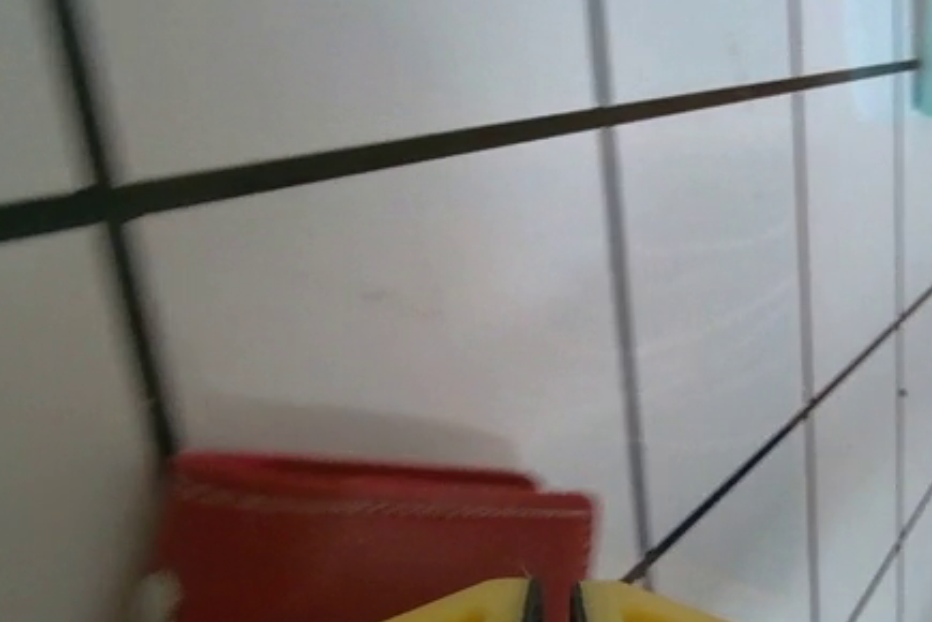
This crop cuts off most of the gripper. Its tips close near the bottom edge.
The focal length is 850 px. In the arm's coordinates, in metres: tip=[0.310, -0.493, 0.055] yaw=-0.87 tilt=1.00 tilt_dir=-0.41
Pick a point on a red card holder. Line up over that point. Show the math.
Red card holder: at (283, 552)
Going straight down, the gripper lands at: (385, 563)
Error right in the image ≈ -0.013 m
Error up in the image ≈ 0.005 m
Image right, in the arm's axes = (cos(yaw), sin(yaw)) = (cos(-0.87), sin(-0.87)) = (0.645, -0.764)
Image up, in the arm's axes = (-sin(yaw), cos(yaw)) = (0.764, 0.645)
Move = error right × image right + error up × image up = -0.013 × (0.645, -0.764) + 0.005 × (0.764, 0.645) = (-0.005, 0.013) m
Target = tip + move = (0.310, -0.493) + (-0.005, 0.013) = (0.305, -0.480) m
Distance to move = √((-0.005)² + 0.013²) = 0.014 m
Lined up before the move (within 0.02 m)? 0.014 < 0.02, so yes
